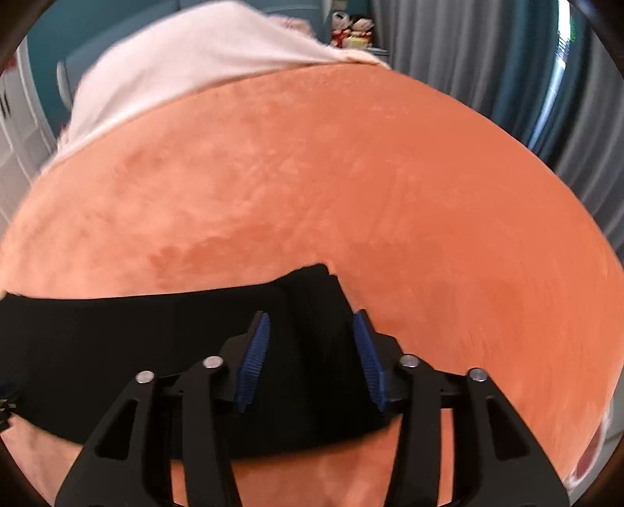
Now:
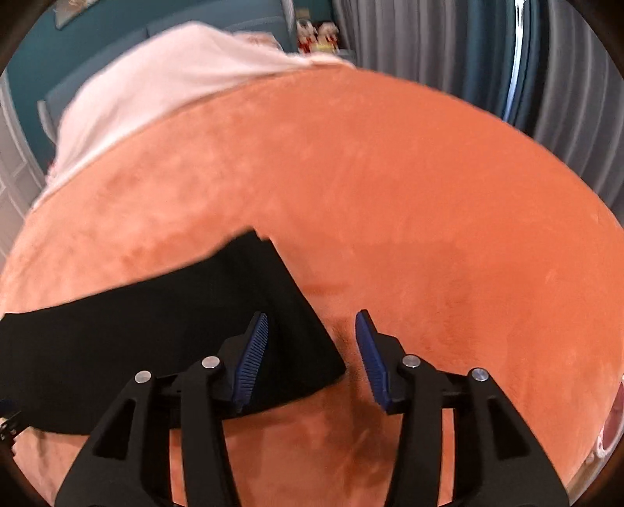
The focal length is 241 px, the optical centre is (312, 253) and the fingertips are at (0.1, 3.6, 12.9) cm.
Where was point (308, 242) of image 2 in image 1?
[355, 264]
